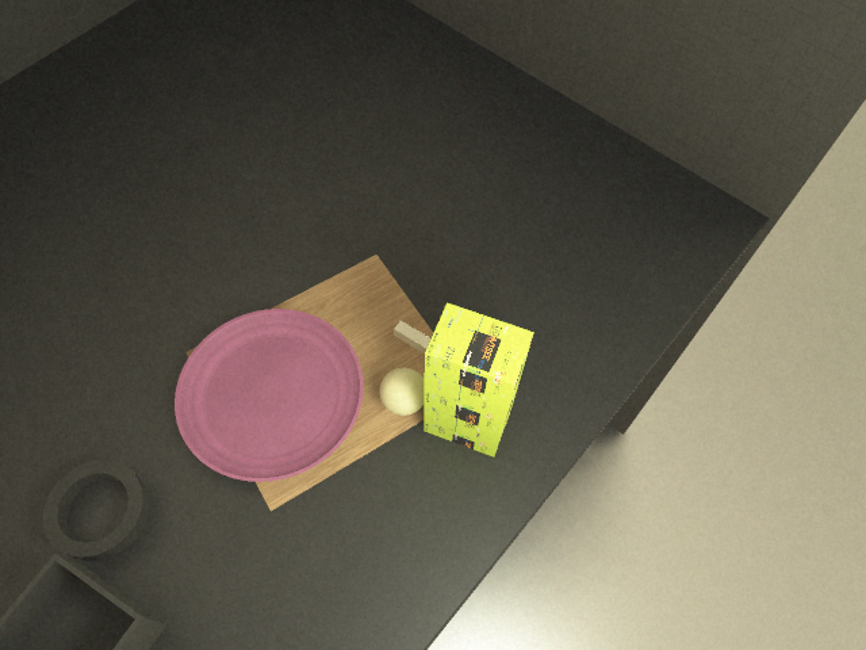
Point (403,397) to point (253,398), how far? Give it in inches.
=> Approximately 7.5 in
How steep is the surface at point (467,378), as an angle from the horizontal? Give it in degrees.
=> Approximately 90 deg
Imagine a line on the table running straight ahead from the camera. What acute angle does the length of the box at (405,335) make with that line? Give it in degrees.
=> Approximately 58 deg
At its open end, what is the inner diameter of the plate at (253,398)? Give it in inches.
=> Approximately 8.6 in
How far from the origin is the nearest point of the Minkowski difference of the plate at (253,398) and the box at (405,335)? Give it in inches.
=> Approximately 2.2 in
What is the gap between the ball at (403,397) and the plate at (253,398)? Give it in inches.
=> Approximately 0.9 in
